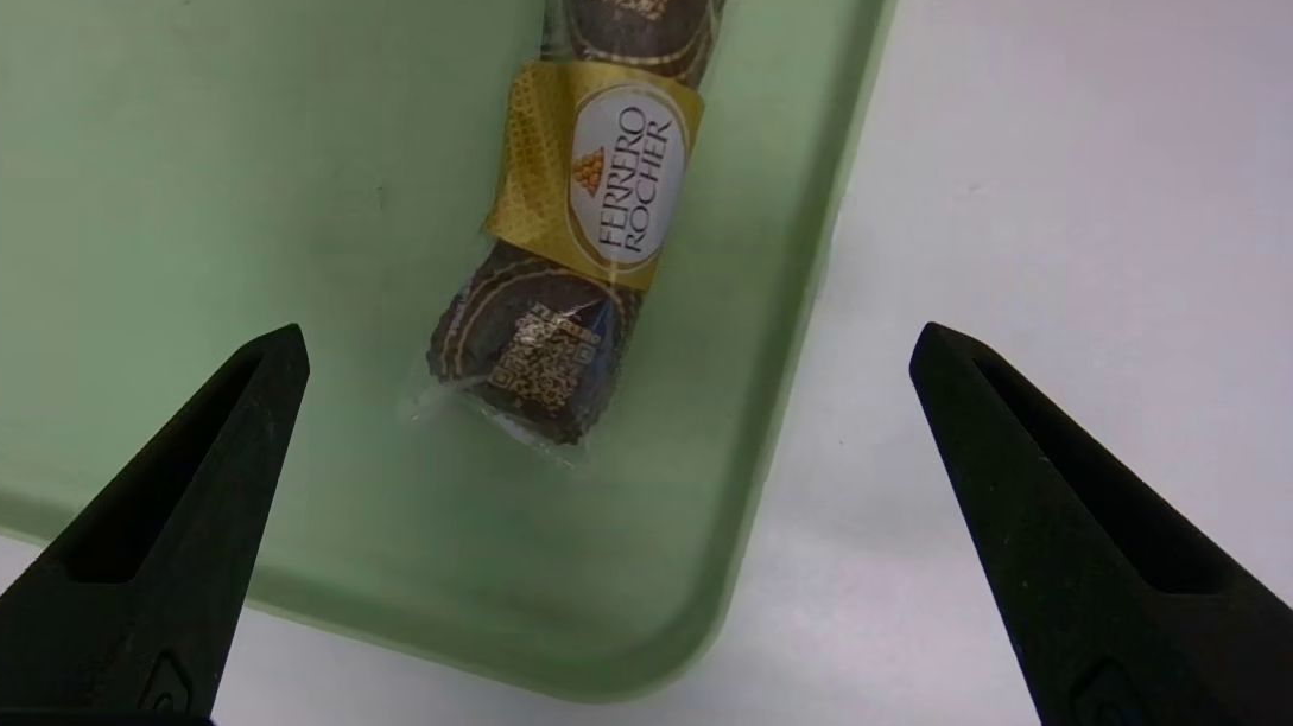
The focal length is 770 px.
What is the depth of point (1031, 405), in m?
0.094
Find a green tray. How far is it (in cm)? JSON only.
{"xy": [135, 153], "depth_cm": 20.6}
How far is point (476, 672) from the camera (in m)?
0.206
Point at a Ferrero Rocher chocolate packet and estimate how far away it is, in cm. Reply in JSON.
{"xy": [606, 108], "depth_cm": 15.4}
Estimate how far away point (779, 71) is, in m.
0.183
